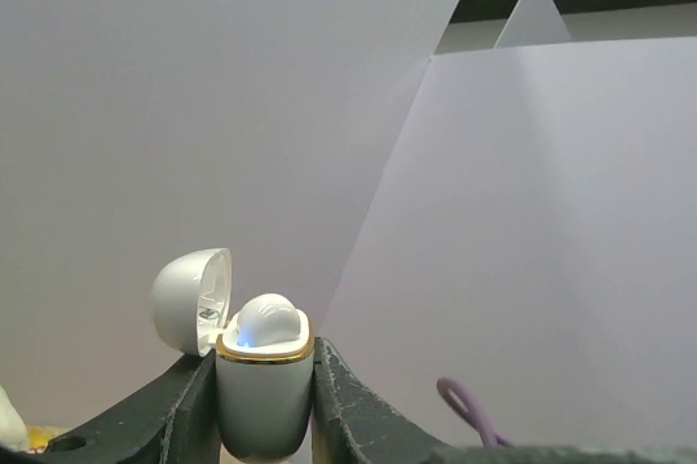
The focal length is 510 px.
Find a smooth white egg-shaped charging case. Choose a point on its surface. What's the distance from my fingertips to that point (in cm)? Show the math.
Where the fingertips would meet: pixel (267, 355), depth ≈ 14.8 cm
Smooth white egg-shaped charging case: pixel (265, 344), depth ≈ 11.5 cm
Forward = object depth − fingertip depth = 11.5 − 14.8 = -3.3 cm
Right of the fingertips ≈ 0.1 cm
Down from the fingertips ≈ -0.8 cm
Total distance = √(forward² + right² + down²) = √((-3.3)² + 0.1² + (-0.8)²) = 3.4 cm
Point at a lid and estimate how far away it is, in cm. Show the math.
Location: (190, 290)
Edges: (190, 253), (190, 353)
Span in pixels = 353 − 253 = 100 px
Physical span ≈ 2.4 cm
Distance = focal length × physical span / span in pixels = 510 × 2.4 / 100 = 12.2 cm
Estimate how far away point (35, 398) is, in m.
0.72
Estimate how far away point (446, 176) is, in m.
0.98
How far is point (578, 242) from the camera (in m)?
0.79
